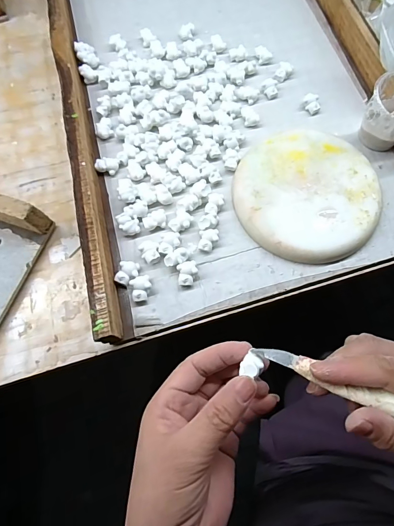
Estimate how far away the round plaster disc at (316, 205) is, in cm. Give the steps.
Opposite edges: (231, 196), (382, 196)
Actual size ≈ 17.0 cm
Size in pixels = 382 - 231 = 151 px
Focal length ≈ 340 px
Depth = focal length · actual size / size in pixels = 340 · 17.0 / 151 = 38.3 cm
